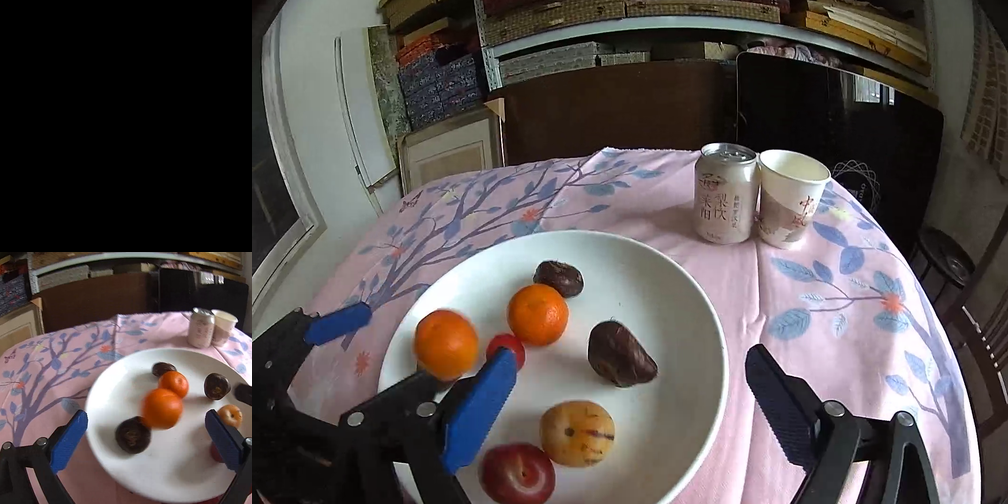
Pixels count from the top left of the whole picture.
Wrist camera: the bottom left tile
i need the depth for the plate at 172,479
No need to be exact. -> 12 cm
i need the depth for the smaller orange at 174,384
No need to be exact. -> 19 cm
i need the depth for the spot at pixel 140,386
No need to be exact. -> 24 cm
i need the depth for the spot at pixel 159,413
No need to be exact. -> 13 cm
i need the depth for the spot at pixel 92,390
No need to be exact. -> 20 cm
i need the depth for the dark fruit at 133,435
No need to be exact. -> 15 cm
